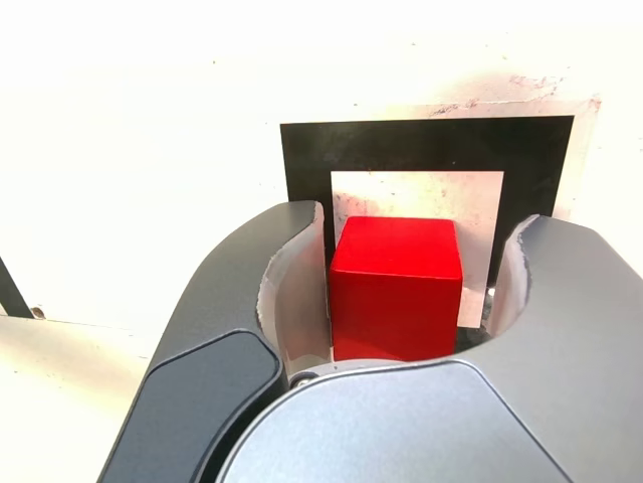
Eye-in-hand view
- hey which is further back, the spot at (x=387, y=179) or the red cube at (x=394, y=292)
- The spot at (x=387, y=179)
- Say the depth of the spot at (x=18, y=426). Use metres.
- About 0.306 meters
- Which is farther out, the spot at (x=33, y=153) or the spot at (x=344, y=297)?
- The spot at (x=33, y=153)
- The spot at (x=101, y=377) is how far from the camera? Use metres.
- About 0.249 meters
